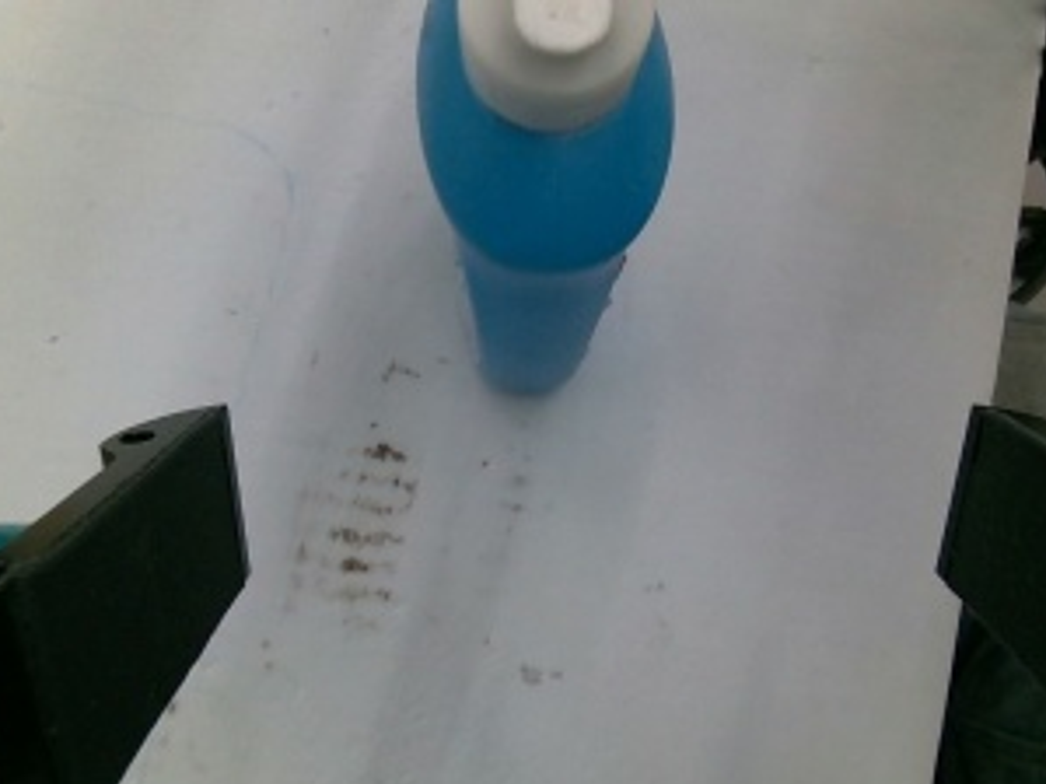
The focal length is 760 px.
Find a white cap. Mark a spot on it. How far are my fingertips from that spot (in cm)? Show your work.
Where the fingertips would meet: at (589, 471), depth ≈ 11.4 cm
White cap: at (554, 50), depth ≈ 11.5 cm
Ahead = object depth - fingertip depth = 11.5 - 11.4 = 0.1 cm
Right of the fingertips ≈ -0.5 cm
Down from the fingertips ≈ -6.4 cm
Total distance = sqrt(ahead^2 + right^2 + down^2) = sqrt(0.1^2 + (-0.5)^2 + (-6.4)^2) = 6.4 cm
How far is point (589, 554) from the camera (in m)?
0.300
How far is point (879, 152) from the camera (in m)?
0.326
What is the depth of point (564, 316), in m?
0.192
